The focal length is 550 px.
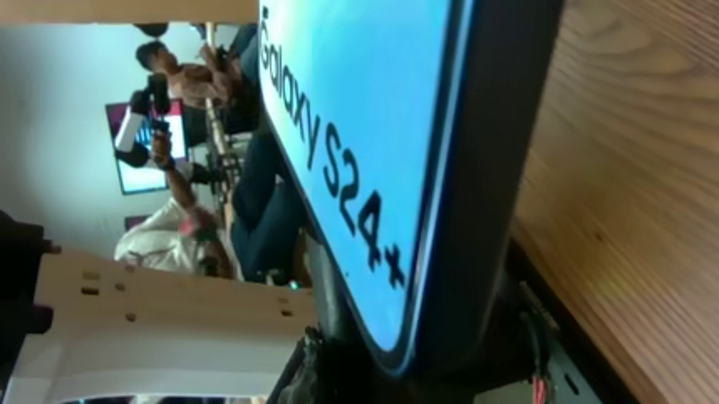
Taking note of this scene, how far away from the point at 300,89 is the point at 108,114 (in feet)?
13.461

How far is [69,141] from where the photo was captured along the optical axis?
374.1 cm

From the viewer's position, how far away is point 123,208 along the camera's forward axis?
3.956m

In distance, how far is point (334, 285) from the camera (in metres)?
0.082

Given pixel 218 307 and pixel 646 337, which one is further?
pixel 646 337

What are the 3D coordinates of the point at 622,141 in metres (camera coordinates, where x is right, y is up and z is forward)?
(0.165, 0.038, 0.337)

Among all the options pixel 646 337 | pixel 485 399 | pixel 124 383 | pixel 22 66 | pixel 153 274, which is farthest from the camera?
pixel 22 66

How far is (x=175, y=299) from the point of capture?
0.283 meters

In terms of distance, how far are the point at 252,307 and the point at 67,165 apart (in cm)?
402.3

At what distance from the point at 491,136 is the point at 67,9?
2.706 feet

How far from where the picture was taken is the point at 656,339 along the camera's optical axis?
338 mm

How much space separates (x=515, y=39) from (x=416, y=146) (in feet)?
0.033

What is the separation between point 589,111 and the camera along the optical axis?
1.185 feet

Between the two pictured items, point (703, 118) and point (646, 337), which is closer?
point (703, 118)

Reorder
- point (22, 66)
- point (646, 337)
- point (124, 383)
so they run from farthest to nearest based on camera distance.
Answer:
point (22, 66), point (646, 337), point (124, 383)

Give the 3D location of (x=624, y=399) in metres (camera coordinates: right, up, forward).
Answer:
(0.173, -0.129, 0.361)

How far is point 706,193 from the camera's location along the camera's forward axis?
28.9 cm

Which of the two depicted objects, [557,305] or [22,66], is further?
[22,66]

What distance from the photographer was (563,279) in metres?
0.413

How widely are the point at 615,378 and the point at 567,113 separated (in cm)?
18.3

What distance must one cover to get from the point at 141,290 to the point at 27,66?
399.6 centimetres

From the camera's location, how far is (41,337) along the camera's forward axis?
236mm

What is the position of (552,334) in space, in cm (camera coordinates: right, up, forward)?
(13.9, -9.5, 39.8)
